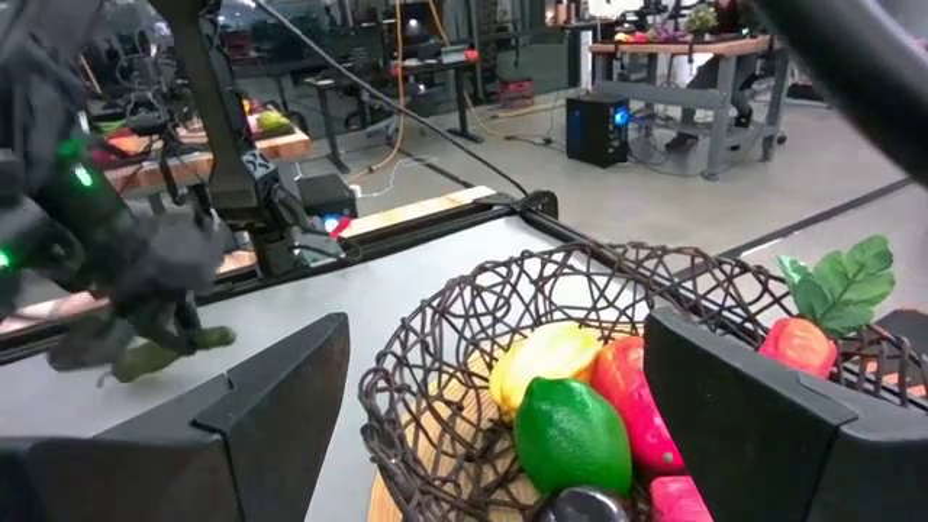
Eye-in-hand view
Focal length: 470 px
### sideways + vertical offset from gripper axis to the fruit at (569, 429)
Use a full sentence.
The gripper should go 5.2 centimetres to the right and 13.5 centimetres down.

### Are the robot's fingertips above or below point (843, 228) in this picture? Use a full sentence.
In the picture, the robot's fingertips are below point (843, 228).

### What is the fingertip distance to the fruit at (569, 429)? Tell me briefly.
That's about 19.1 centimetres.

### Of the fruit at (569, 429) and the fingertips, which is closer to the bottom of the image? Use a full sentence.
The fruit at (569, 429) is nearer the bottom of the image than the fingertips.

